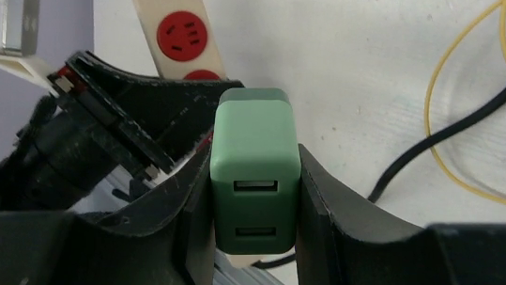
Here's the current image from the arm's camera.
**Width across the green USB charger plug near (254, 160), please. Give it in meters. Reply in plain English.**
Around 0.026 m, I'd say.

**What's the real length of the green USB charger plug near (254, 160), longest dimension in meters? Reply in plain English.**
0.056 m, roughly.

